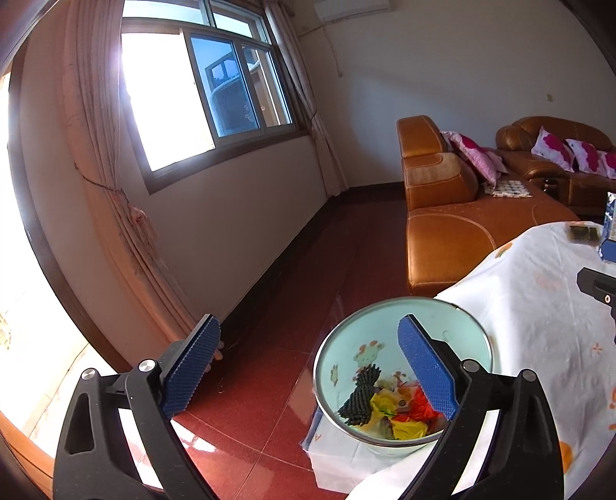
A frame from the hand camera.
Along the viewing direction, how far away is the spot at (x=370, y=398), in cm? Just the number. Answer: 29
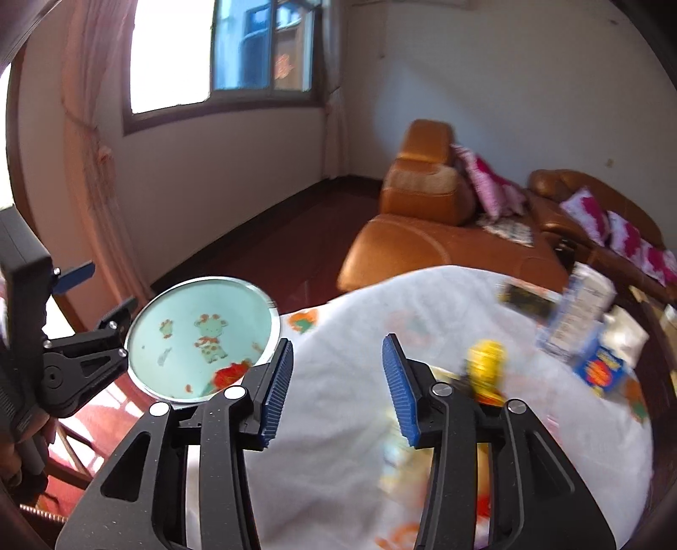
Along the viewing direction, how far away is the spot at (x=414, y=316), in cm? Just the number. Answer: 32
